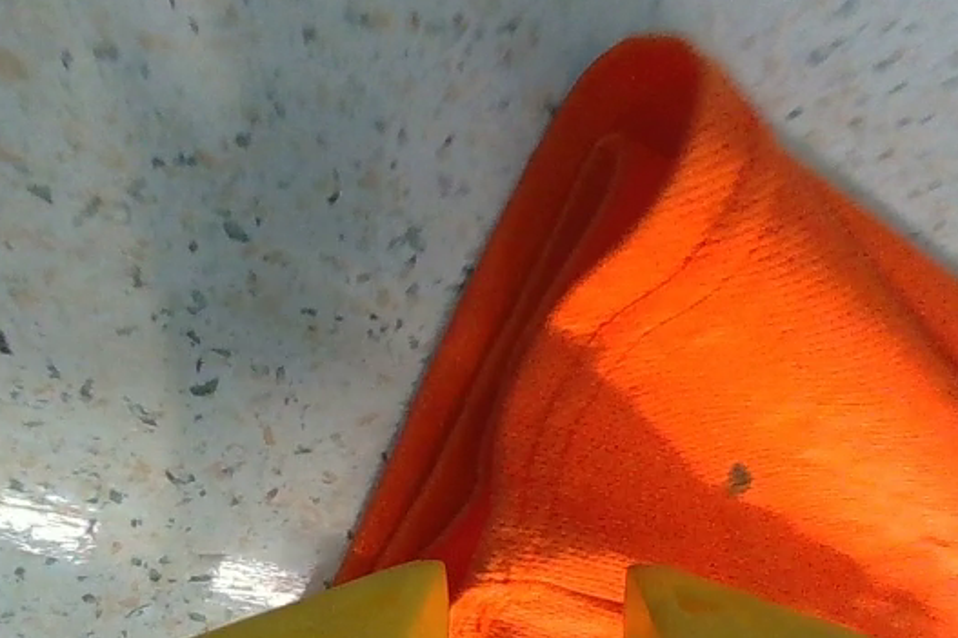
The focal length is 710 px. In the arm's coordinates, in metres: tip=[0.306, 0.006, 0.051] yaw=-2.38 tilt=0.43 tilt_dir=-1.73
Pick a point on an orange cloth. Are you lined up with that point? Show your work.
Orange cloth: at (700, 369)
Spot straight below the gripper: (478, 511)
Offset right in the picture ≈ 0.045 m
Offset up in the picture ≈ 0.020 m
Picture right, in the arm's axes = (cos(yaw), sin(yaw)) = (cos(-2.38), sin(-2.38)) = (-0.724, -0.690)
Picture up, in the arm's axes = (-sin(yaw), cos(yaw)) = (0.690, -0.724)
Move = offset right · picture right + offset up · picture up = 0.045 · (-0.724, -0.690) + 0.020 · (0.690, -0.724) = (-0.019, -0.046) m
Goal = tip + move = (0.306, 0.006) + (-0.019, -0.046) = (0.287, -0.040) m
Distance to move = √((-0.019)² + (-0.046)²) = 0.050 m
Lined up (within 0.02 m)? 0.050 ≥ 0.02, so no
